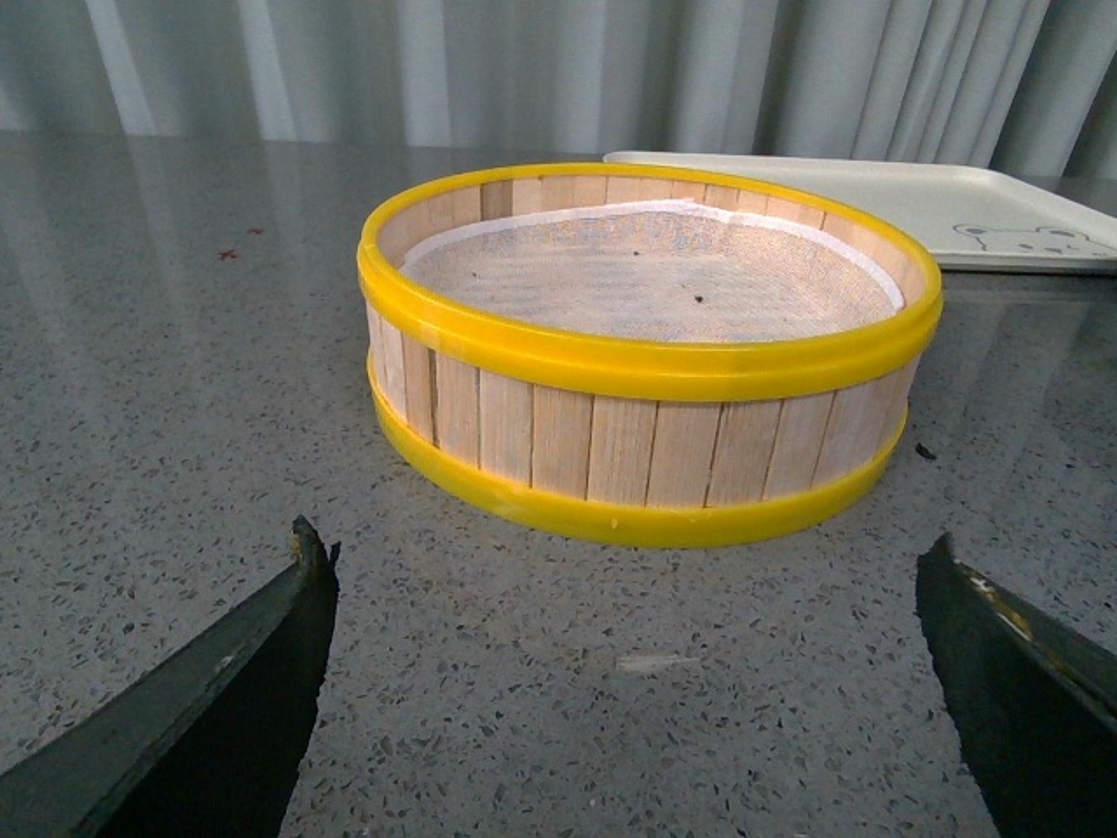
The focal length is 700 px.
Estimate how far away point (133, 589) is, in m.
0.189
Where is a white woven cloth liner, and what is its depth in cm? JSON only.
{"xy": [672, 271], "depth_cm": 33.9}
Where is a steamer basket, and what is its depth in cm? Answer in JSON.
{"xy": [618, 440], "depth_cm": 19.3}
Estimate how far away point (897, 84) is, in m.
0.668
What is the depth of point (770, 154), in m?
0.737
